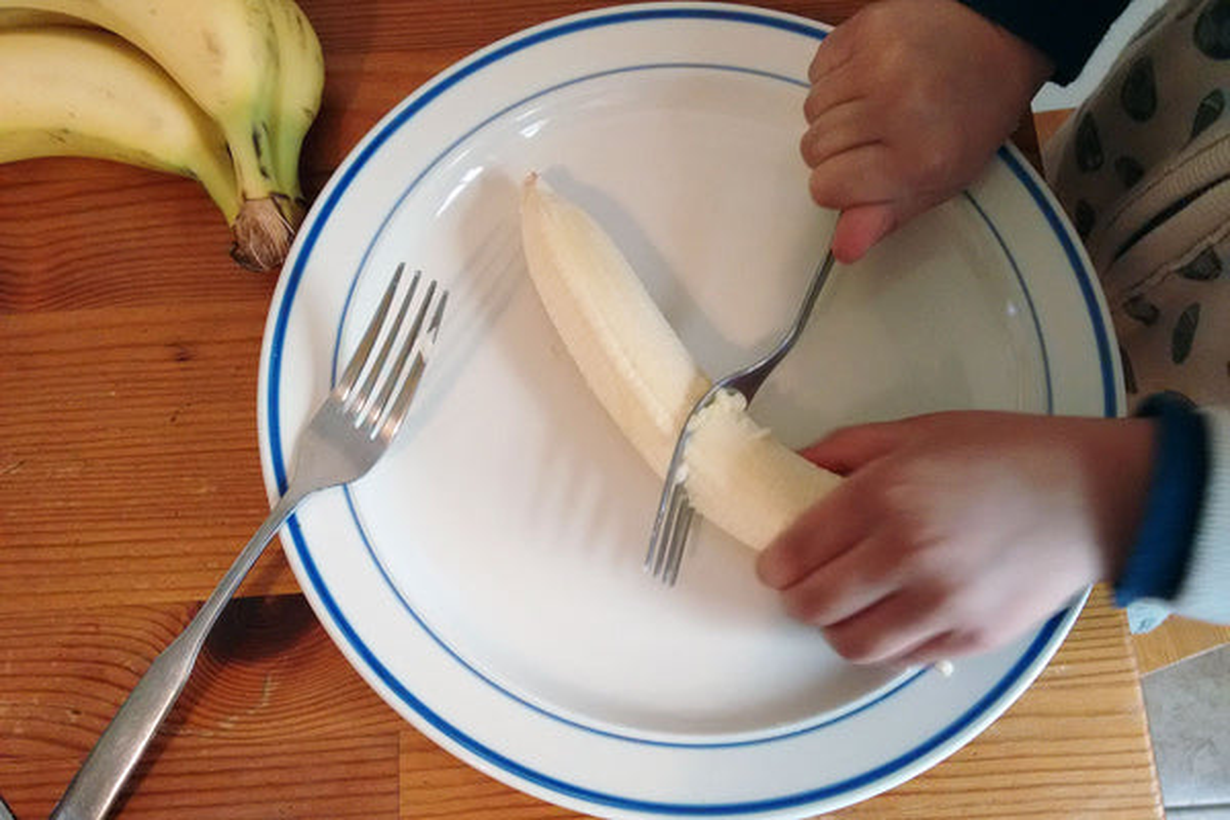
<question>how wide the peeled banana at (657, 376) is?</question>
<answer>About 31 millimeters.</answer>
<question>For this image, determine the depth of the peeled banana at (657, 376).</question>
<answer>About 411 millimeters.</answer>
